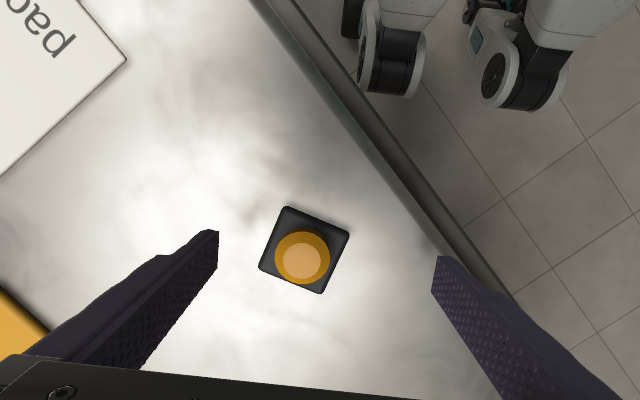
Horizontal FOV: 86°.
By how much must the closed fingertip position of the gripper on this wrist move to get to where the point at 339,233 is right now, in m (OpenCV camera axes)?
(0.009, -0.015, 0.024)

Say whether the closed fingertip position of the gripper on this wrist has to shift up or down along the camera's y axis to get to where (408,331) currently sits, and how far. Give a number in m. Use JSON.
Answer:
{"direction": "down", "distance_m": 0.059}

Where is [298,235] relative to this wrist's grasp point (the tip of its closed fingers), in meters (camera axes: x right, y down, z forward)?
(-0.018, -0.014, 0.012)

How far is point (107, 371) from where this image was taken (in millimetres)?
70

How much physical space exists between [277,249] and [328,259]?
1.31 inches

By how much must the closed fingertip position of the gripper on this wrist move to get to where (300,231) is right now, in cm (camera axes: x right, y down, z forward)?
(-1.6, -1.7, 1.4)

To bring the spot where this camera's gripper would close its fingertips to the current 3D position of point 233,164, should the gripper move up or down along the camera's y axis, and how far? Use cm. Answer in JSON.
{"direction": "up", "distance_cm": 6.0}

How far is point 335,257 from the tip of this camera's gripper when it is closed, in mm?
28

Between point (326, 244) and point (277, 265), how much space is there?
34 millimetres

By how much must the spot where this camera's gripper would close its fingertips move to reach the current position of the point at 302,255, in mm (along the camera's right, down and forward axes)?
(-15, -2, 11)

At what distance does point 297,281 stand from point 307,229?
0.034 metres

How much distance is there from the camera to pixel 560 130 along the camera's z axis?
105.0 cm

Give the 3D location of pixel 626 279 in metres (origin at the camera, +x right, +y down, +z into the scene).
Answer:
(1.022, 0.265, 1.143)

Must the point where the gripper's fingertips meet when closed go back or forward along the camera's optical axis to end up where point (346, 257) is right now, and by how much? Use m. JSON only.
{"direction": "forward", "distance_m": 0.035}

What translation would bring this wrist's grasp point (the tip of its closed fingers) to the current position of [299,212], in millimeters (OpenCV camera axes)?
(-18, -29, 23)

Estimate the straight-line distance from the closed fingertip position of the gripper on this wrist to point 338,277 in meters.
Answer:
0.043

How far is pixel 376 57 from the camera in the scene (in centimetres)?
61.1

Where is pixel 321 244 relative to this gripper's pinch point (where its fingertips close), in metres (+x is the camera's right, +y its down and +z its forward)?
(-0.003, -0.009, 0.013)

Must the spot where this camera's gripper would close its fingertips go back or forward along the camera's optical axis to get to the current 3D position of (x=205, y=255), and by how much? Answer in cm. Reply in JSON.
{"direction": "back", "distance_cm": 2.7}

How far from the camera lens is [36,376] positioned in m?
0.066
